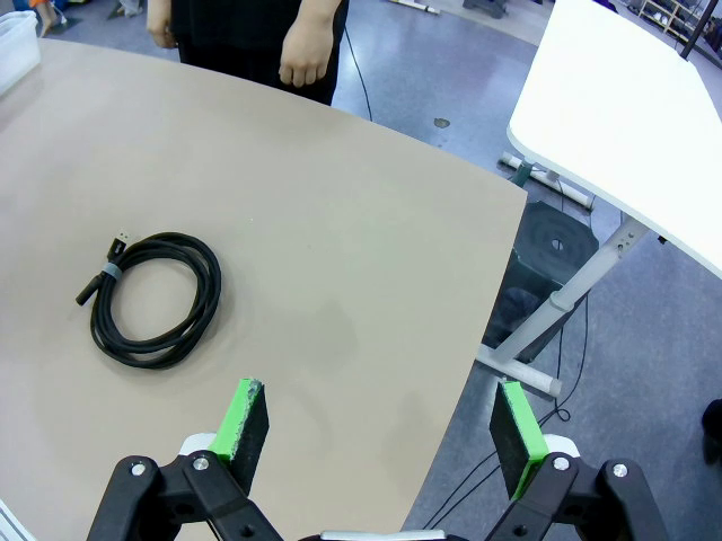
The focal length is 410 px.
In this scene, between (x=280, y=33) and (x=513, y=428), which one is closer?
(x=513, y=428)

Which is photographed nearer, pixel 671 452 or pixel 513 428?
pixel 513 428

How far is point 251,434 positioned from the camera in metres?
0.11

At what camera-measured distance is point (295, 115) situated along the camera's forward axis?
19.47 inches

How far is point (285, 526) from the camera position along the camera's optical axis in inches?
10.62

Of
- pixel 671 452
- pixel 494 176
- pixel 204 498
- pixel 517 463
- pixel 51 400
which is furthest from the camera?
pixel 671 452

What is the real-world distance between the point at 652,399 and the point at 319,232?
1576 mm

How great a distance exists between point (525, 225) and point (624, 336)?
0.79m

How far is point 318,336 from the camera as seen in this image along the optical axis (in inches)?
13.84

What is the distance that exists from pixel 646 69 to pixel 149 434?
131.5cm

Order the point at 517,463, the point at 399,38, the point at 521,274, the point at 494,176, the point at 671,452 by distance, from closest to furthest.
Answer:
the point at 517,463, the point at 494,176, the point at 521,274, the point at 671,452, the point at 399,38

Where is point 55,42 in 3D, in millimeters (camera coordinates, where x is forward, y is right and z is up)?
(603, -692, 538)

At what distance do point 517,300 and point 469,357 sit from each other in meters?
1.14

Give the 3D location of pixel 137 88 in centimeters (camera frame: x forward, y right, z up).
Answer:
(51.0, -34.7, 29.6)

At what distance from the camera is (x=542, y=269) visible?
1006 millimetres

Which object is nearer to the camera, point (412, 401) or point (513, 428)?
point (513, 428)

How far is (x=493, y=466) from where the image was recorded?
3.724ft

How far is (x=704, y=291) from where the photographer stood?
1580 millimetres

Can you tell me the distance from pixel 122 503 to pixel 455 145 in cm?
195.6

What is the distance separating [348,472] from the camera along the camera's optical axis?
29.7cm

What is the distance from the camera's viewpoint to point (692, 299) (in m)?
1.54

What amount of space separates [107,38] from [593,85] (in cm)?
298.0

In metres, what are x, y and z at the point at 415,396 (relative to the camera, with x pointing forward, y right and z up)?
(0.334, 0.046, -0.099)
